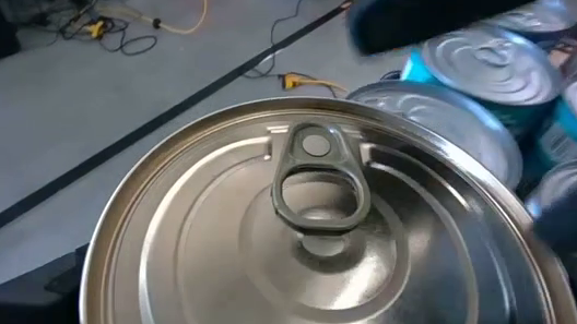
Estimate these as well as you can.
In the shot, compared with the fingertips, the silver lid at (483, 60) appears higher.
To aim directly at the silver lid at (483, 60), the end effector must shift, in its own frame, up.
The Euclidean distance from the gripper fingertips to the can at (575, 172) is 139 millimeters.
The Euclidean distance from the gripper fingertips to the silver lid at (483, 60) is 186 millimeters.
